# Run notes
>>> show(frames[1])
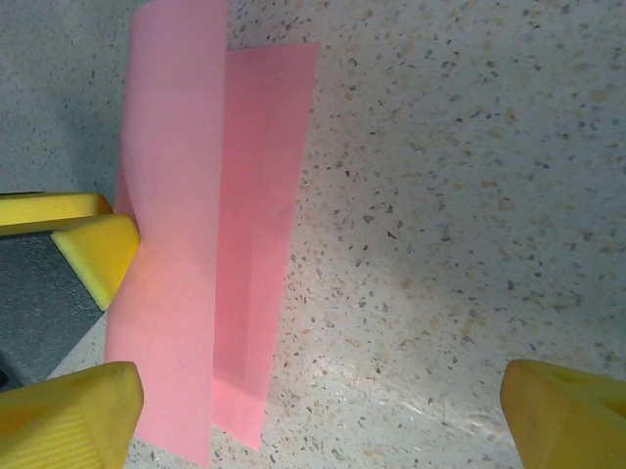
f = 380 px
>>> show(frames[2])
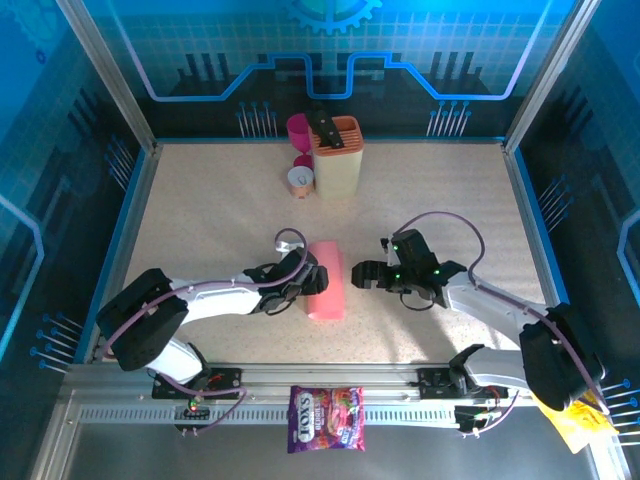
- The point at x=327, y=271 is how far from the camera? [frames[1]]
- The point at x=327, y=271 sits about 16.6 centimeters away.
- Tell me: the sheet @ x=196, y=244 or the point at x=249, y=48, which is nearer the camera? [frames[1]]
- The nearer one is the sheet @ x=196, y=244.
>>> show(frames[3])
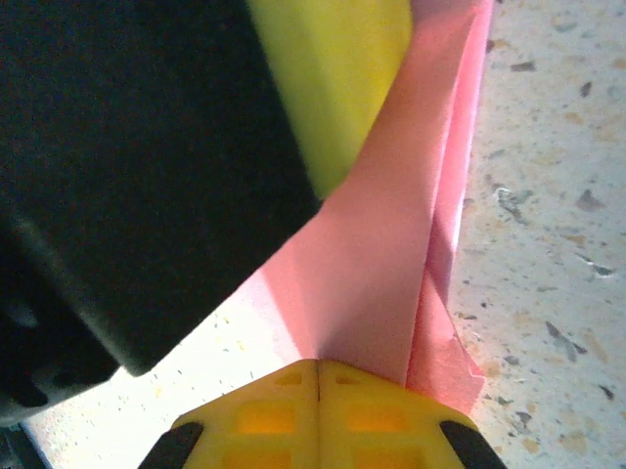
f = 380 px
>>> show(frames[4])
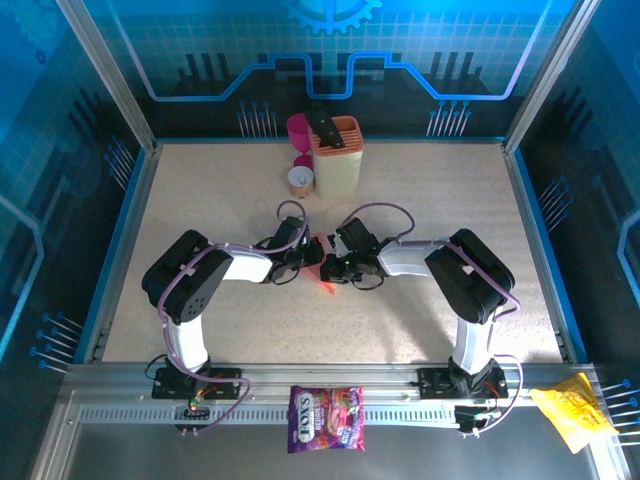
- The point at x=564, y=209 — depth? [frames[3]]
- Looks like 5.8 centimeters.
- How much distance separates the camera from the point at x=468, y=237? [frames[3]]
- Approximately 6.8 centimeters.
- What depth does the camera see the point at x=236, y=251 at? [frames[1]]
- That's 19.4 centimeters.
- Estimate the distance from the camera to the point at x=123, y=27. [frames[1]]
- It's 24.6 centimeters away.
